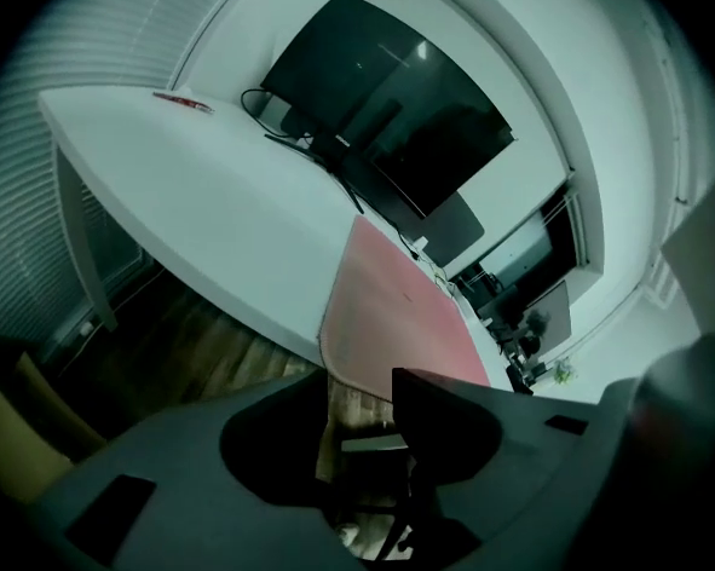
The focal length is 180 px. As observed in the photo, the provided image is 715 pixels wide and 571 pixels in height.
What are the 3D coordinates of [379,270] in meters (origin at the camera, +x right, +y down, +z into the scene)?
(0.035, -0.025, 0.295)

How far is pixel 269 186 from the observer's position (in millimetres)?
226

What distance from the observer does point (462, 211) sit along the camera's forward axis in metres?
0.597

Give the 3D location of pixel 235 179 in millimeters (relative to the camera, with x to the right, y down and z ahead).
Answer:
(-150, -131, 182)

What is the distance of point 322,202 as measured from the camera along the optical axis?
0.324m

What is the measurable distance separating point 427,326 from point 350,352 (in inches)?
7.76

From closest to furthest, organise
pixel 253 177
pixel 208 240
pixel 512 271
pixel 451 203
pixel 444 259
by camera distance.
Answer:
pixel 208 240, pixel 253 177, pixel 451 203, pixel 444 259, pixel 512 271

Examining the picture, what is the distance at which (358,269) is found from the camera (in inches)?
9.72

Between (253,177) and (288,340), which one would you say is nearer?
(288,340)

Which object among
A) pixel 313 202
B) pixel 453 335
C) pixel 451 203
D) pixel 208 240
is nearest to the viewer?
pixel 208 240

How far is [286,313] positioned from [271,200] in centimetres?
16.5

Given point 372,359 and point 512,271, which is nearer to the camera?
point 372,359

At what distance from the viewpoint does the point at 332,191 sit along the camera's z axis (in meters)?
0.420

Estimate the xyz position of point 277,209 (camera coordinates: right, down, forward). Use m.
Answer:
(-0.098, -0.093, 0.204)

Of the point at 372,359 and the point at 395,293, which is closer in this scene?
the point at 372,359

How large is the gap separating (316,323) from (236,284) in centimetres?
6.5

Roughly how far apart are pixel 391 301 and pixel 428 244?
541mm

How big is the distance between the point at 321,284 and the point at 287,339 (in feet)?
0.212

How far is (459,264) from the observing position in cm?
101.3

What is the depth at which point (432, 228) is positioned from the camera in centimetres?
65.3

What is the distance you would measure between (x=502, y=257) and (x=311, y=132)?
4.379 ft

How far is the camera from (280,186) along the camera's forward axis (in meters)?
0.249

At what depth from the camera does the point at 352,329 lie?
0.531ft
